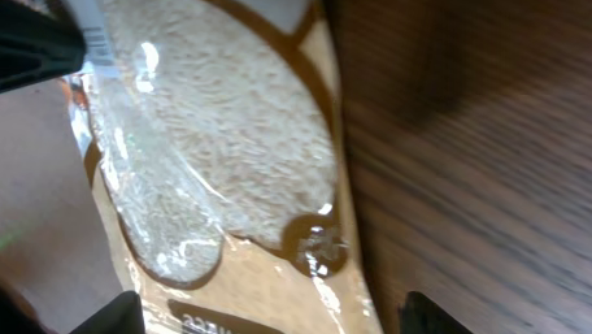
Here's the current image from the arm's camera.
The nearer to the camera, of the spot at pixel (355, 252) and the spot at pixel (345, 42), is the spot at pixel (345, 42).
From the lens, the spot at pixel (31, 78) is about 154 mm away.
The camera is separated from the spot at pixel (47, 322) by 363 mm.
As the crow flies, the spot at pixel (448, 272) to the spot at pixel (349, 220) is 34 mm.
In this image, the depth of the spot at pixel (390, 33) is roughly 113 mm.
Along the camera's viewing axis, the spot at pixel (349, 220) is 136 mm out.
The vector from the spot at pixel (345, 42) to the spot at pixel (355, 252) has a length of 66 mm.
